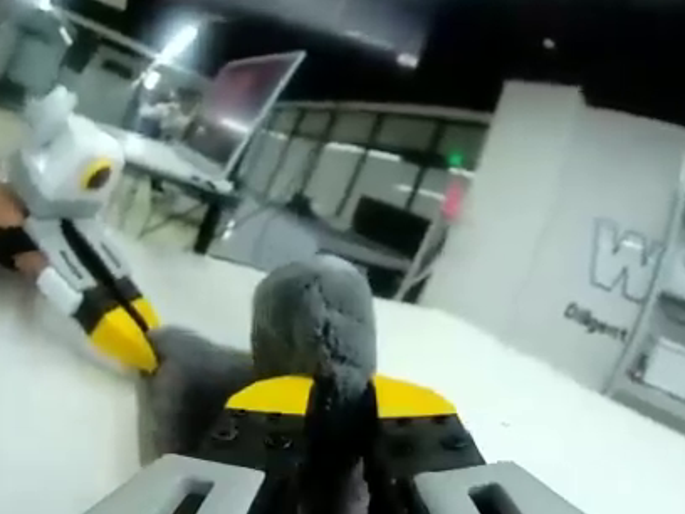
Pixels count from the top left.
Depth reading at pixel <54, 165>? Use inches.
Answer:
Close to 6.5 inches.
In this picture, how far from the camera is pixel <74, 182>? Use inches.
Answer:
Estimated at 7.0 inches.
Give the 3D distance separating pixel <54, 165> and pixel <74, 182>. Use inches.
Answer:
That's roughly 0.7 inches.
